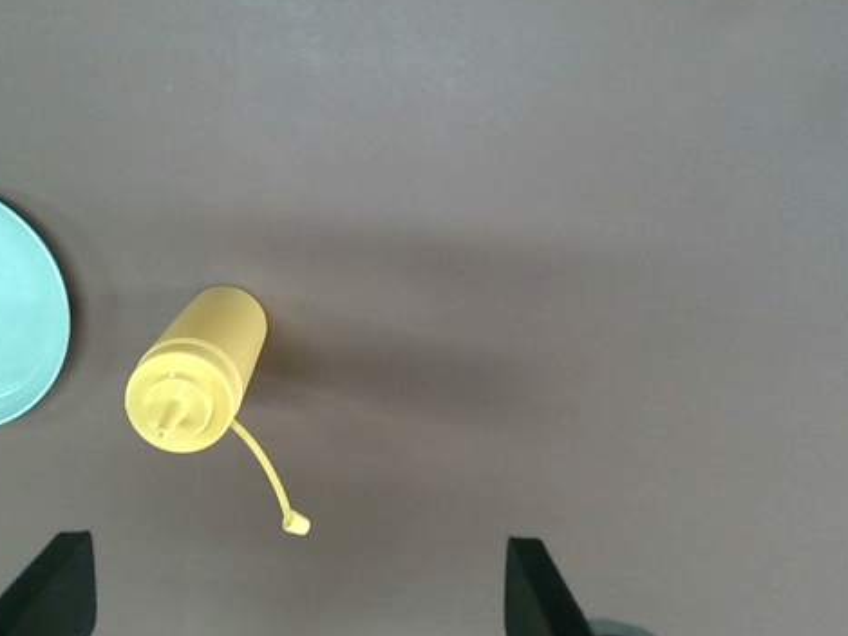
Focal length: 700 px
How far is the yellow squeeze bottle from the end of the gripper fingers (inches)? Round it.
9 inches
